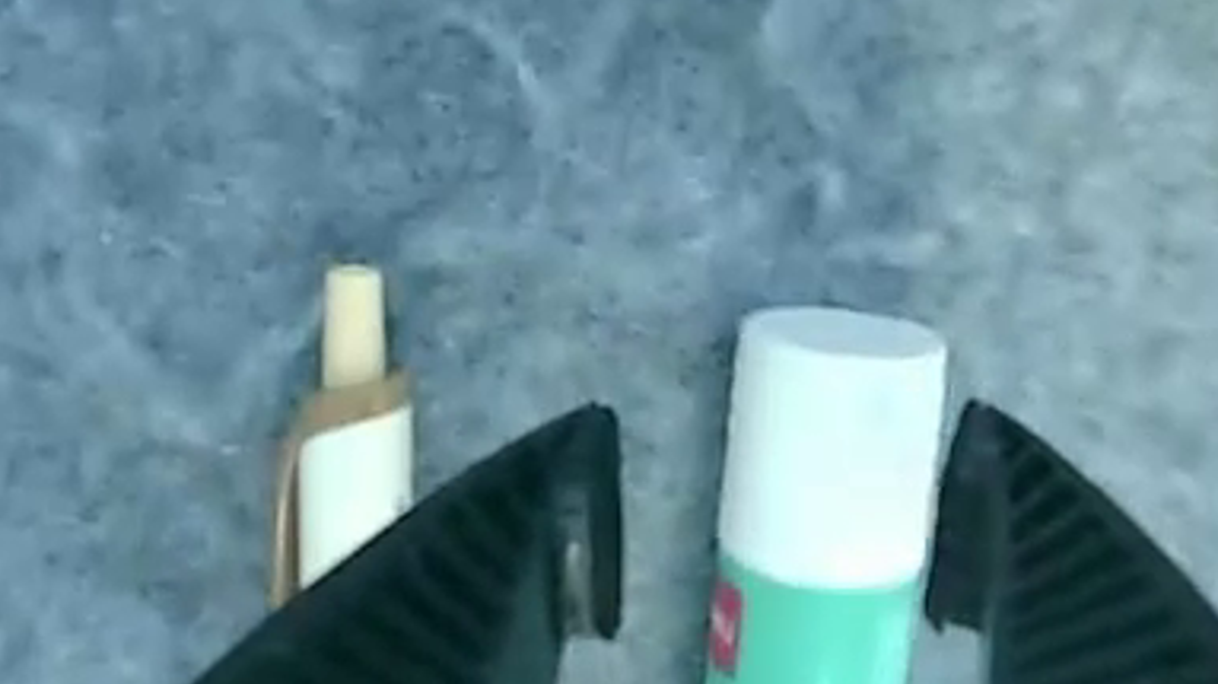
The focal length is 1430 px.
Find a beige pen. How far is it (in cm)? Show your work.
Location: (348, 472)
Edges: (290, 433), (414, 437)
Apparent span = sqrt((414 - 290)^2 + (437 - 433)^2) = 124 px
Real span: about 1.2 cm
Depth = focal length * real span / apparent span = 1430 * 1.2 / 124 = 13.8 cm
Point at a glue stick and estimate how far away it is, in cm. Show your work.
Location: (815, 596)
Edges: (710, 622), (910, 641)
Apparent span = sqrt((910 - 710)^2 + (641 - 622)^2) = 201 px
Real span: about 1.9 cm
Depth = focal length * real span / apparent span = 1430 * 1.9 / 201 = 13.5 cm
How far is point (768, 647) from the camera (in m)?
0.137
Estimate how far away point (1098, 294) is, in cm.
15.0
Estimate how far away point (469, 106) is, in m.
0.144
